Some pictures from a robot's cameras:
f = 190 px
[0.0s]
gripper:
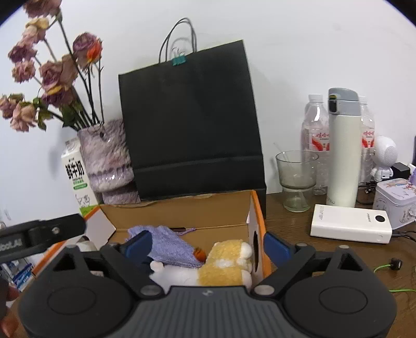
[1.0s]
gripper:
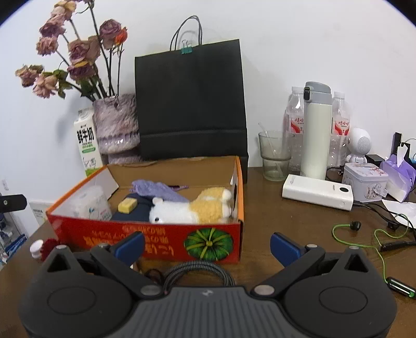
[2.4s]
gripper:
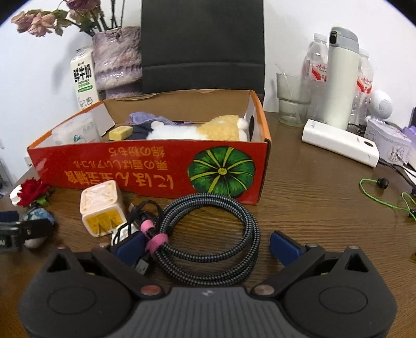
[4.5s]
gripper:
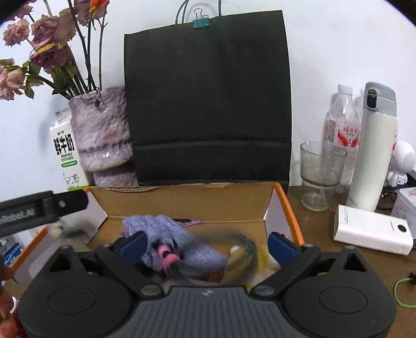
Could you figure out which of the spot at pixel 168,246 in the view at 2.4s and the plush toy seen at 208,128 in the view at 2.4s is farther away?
plush toy seen at 208,128 in the view at 2.4s
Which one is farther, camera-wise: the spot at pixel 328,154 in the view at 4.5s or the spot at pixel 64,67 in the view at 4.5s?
spot at pixel 328,154 in the view at 4.5s
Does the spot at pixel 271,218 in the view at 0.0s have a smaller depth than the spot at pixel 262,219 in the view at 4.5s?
no
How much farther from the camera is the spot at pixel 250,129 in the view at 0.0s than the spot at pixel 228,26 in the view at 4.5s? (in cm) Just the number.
10.0
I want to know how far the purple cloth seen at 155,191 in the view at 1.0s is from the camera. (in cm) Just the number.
38.5
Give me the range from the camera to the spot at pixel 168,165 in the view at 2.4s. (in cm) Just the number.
17.2
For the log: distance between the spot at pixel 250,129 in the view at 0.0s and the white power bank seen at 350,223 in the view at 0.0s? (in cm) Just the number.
22.9
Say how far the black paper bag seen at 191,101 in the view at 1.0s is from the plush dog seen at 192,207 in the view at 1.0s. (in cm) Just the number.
25.4
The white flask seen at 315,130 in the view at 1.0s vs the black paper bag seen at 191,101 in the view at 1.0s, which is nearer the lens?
white flask
